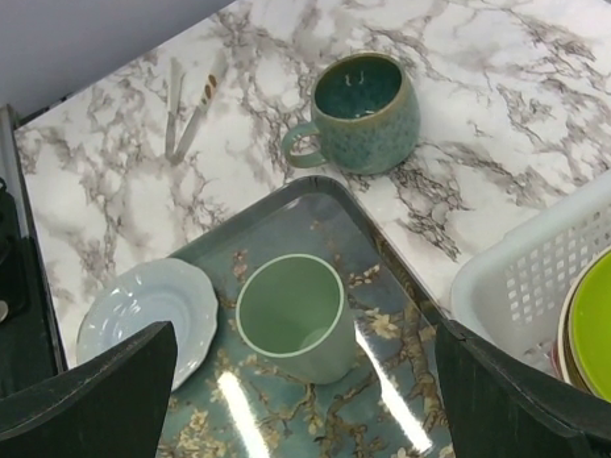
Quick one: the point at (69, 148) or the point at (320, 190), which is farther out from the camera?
point at (69, 148)
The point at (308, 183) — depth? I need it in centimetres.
54.1
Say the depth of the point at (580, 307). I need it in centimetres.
33.3
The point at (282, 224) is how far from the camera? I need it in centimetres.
53.4
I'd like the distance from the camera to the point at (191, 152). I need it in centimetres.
63.9
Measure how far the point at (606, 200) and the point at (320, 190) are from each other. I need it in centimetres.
27.3
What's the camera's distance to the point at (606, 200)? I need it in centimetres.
34.4
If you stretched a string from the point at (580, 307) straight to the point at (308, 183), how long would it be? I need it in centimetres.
29.2
